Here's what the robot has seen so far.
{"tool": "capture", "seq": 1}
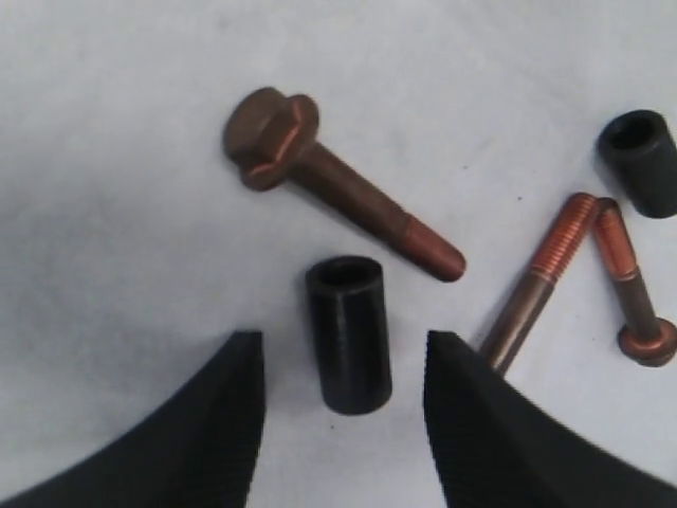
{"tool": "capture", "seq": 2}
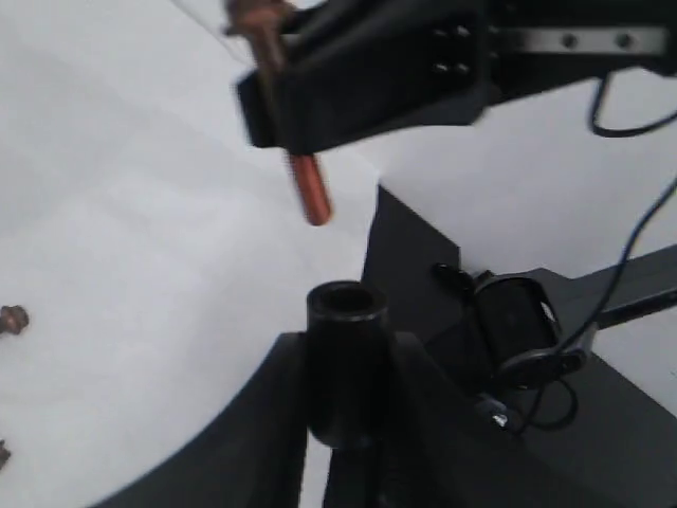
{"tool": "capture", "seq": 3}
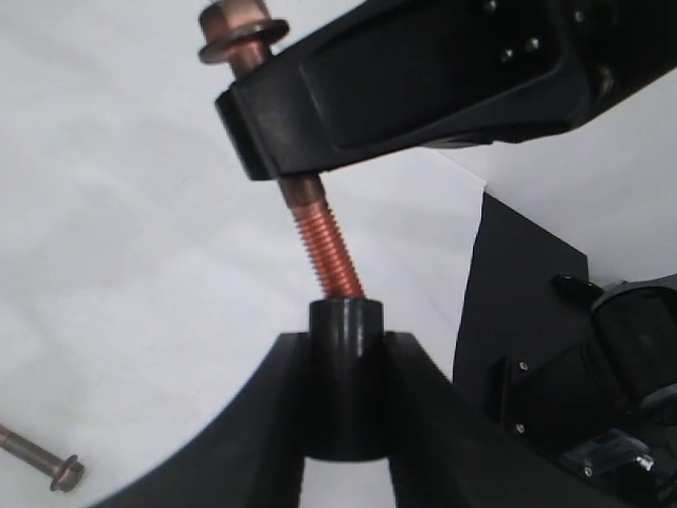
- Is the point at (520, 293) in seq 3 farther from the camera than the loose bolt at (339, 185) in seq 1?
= yes
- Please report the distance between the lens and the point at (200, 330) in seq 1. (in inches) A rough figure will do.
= 4
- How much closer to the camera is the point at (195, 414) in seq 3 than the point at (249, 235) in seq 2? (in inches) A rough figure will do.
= 7
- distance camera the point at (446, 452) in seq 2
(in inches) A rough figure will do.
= 3
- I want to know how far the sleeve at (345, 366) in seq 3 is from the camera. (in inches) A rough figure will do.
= 4
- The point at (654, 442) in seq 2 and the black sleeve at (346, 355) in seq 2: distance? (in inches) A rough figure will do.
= 35
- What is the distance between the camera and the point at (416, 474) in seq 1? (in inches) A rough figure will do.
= 6
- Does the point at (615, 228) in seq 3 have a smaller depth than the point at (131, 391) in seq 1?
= no
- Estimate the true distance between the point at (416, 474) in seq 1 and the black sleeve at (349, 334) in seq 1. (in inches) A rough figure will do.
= 3
